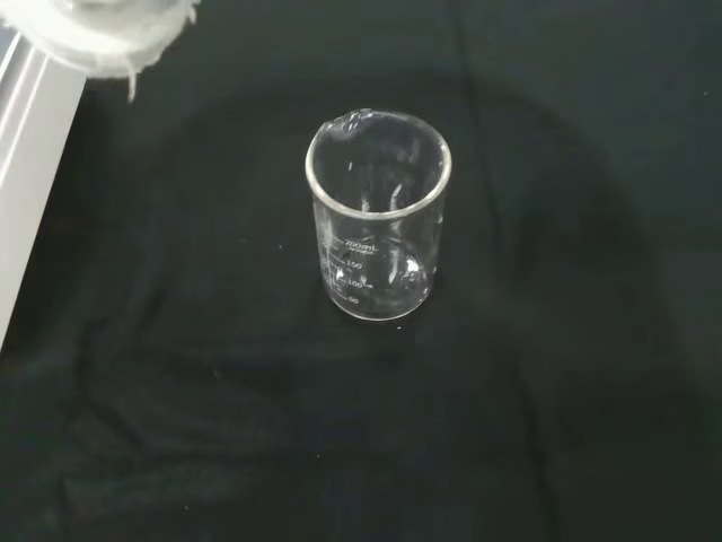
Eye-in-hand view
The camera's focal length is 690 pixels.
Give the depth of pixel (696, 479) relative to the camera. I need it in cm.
approximately 33.0 cm
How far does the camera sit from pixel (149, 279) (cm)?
approximately 39.4 cm
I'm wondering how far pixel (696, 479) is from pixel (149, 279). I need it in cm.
approximately 30.2 cm
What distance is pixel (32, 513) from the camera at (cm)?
approximately 32.1 cm
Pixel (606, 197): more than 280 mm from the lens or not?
yes
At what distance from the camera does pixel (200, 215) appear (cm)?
approximately 42.1 cm
